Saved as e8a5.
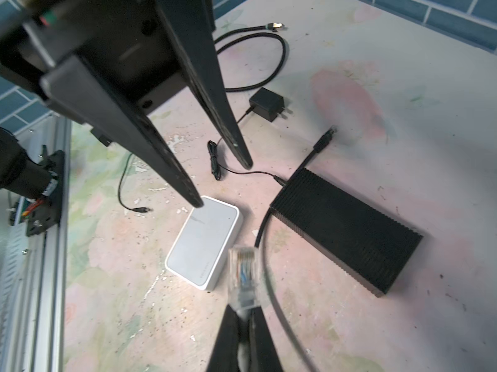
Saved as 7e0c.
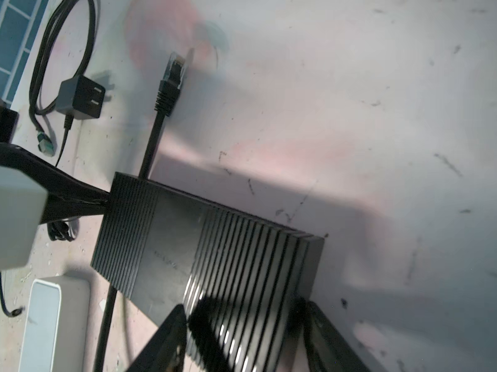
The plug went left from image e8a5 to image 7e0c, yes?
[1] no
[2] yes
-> [2] yes
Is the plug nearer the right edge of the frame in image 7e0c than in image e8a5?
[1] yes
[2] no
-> [2] no
